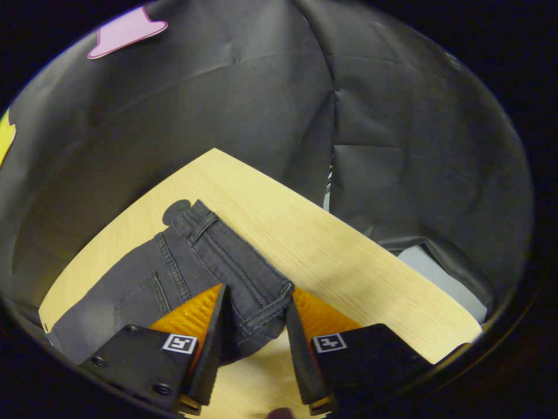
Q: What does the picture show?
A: A two-fingered gripper reaches toward dark denim clothing lying on a light wooden tabletop, with black sheeting behind it.
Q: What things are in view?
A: Dark denim garment, wooden tabletop, gripper fingers, black sheeting, pink shape, yellow shape.
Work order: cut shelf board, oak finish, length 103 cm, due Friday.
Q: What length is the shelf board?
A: The shelf board's length is 103 cm.
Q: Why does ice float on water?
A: Ice floats because it is less dense than liquid water.
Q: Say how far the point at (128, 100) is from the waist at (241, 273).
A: About 14.8 inches
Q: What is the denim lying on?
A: A light wooden tabletop.
